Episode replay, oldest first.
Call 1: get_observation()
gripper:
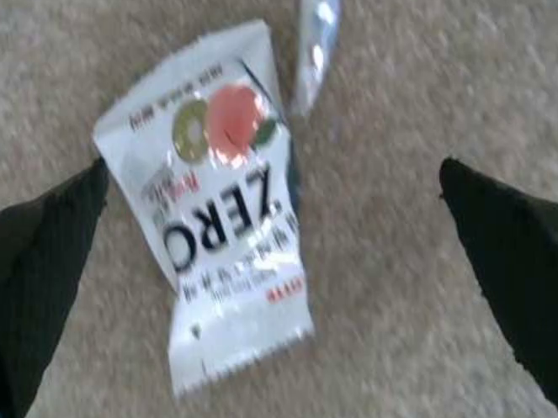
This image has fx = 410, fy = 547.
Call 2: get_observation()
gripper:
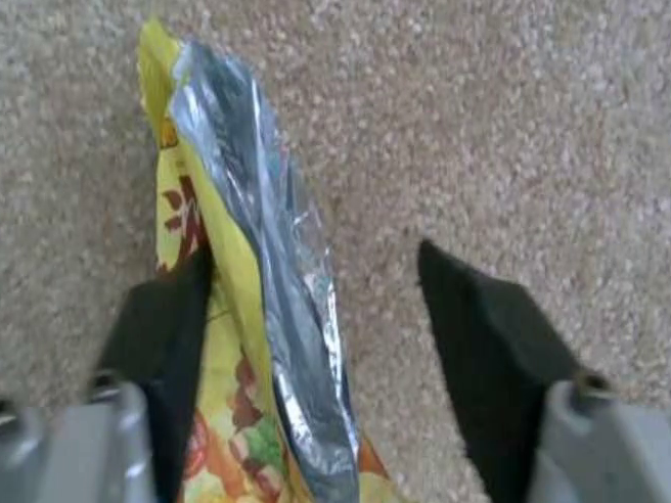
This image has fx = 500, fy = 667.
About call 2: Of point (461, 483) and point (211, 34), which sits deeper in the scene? Point (461, 483)
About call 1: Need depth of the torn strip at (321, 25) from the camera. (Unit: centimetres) Approximately 13.8 cm
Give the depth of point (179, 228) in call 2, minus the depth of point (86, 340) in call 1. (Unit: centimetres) -2.9 cm
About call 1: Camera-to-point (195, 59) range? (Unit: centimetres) Approximately 13.7 cm
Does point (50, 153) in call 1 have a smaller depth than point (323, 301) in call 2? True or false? False
